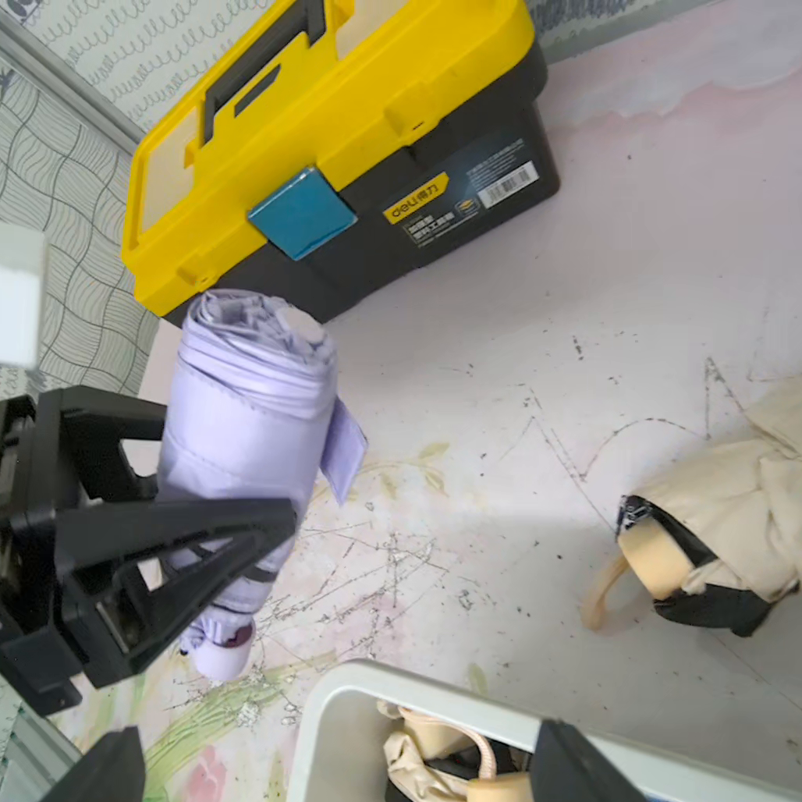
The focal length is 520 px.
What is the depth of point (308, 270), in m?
0.461
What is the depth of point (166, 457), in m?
0.193
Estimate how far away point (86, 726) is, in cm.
60.8
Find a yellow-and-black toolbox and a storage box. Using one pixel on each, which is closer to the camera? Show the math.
Yellow-and-black toolbox: at (351, 147), depth ≈ 35.0 cm
Storage box: at (335, 794), depth ≈ 26.0 cm
Depths: 26.0 < 35.0
Answer: storage box
